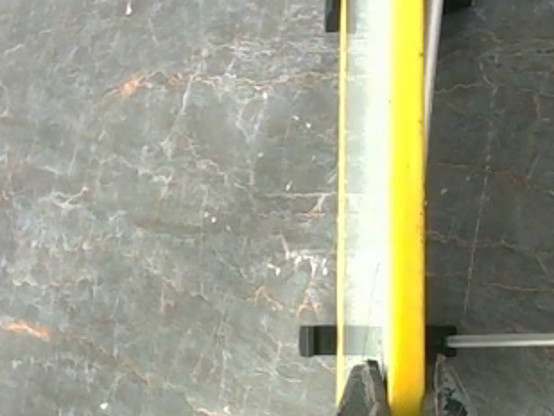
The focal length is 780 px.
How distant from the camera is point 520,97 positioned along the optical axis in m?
0.315

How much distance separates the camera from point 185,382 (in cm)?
42.1

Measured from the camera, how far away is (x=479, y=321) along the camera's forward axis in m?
0.303

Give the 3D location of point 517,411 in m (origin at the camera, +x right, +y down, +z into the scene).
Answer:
(0.092, 0.078, 0.281)

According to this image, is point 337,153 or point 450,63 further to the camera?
point 337,153

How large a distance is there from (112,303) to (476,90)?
262mm

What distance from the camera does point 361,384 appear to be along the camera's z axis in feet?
0.415

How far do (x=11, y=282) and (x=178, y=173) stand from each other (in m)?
0.181

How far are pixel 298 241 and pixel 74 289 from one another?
0.635ft

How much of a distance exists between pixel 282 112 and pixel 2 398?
0.290 meters

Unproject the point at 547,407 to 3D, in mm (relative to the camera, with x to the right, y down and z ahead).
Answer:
(101, 74, 273)

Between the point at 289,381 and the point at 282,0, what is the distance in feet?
0.671

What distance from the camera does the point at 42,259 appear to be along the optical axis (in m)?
0.551

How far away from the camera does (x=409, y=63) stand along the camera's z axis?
12.6cm

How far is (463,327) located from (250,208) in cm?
14.8

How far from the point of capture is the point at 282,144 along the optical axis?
0.410 m

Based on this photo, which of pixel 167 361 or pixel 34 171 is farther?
pixel 34 171

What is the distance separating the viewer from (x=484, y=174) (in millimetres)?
319

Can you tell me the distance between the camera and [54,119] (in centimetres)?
58.2

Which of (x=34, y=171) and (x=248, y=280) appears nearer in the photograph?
(x=248, y=280)

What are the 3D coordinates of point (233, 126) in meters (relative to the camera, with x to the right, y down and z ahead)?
(-0.021, -0.043, 0.441)

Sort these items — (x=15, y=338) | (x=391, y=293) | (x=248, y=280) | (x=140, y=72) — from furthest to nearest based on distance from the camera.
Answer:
(x=15, y=338), (x=140, y=72), (x=248, y=280), (x=391, y=293)

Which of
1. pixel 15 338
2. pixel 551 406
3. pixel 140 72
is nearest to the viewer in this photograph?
pixel 551 406
